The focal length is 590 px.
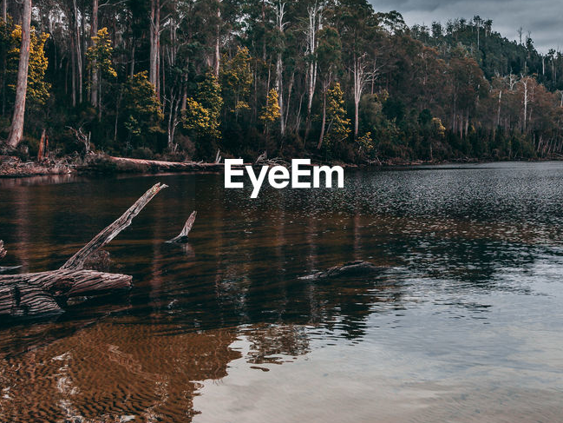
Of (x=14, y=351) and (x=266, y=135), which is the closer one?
(x=14, y=351)

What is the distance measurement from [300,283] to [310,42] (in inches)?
2674

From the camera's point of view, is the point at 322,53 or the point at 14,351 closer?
the point at 14,351

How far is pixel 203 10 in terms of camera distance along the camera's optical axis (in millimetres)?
70513

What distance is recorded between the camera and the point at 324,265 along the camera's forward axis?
15.2 m

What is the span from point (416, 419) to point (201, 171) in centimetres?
5651

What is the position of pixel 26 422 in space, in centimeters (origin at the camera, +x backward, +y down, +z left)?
(-655, 210, 252)

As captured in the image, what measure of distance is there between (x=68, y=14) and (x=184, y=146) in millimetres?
27423

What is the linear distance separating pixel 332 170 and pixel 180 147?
1632 centimetres

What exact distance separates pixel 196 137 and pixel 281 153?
986 cm

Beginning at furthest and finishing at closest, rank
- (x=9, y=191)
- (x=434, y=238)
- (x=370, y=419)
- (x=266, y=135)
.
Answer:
(x=266, y=135)
(x=9, y=191)
(x=434, y=238)
(x=370, y=419)

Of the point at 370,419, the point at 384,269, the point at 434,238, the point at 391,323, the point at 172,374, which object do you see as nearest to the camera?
the point at 370,419

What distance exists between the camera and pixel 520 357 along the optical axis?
8207 millimetres

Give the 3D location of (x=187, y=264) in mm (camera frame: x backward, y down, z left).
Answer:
(-15397, 1287, 2269)

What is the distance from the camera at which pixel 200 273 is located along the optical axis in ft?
47.2

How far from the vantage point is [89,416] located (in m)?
6.68

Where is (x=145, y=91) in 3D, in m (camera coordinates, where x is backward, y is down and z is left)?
(-60.16, -11.90, 13.16)

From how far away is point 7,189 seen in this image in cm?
3657

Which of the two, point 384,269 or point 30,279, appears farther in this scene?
point 384,269

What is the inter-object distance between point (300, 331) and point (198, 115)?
187 ft

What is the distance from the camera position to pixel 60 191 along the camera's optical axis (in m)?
35.7

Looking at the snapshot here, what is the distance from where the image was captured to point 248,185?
154ft

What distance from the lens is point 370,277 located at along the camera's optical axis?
1375cm
